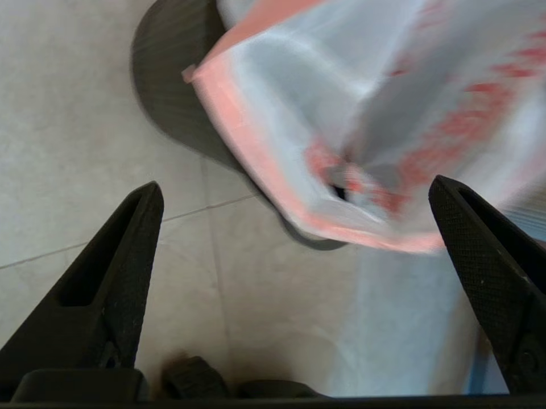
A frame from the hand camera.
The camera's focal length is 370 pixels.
**Question:** Distance of the surface at [91, 121] relative to the surface at [218, 241]?
**Answer:** approx. 25.1 centimeters

**Question:** For this image, determine the depth of the surface at [218, 241].
**Answer:** approx. 58.5 centimeters

**Question:** whats closer to the camera the surface at [268, 309] or the surface at [91, 121]
**Answer:** the surface at [91, 121]

**Question:** Distance of the surface at [235, 218] from the lens?
**Answer:** approx. 59.3 centimeters

**Question:** Give me the difference in range between the surface at [352, 353] and the surface at [66, 100], the first being farther.
**Answer:** approx. 36.9 centimeters

**Question:** Camera-to-surface at [243, 208] range?
**Answer:** approx. 59.7 centimeters

**Question:** How far is it from the surface at [235, 218] over to the surface at [66, 100]?
**Answer:** approx. 28.5 centimeters

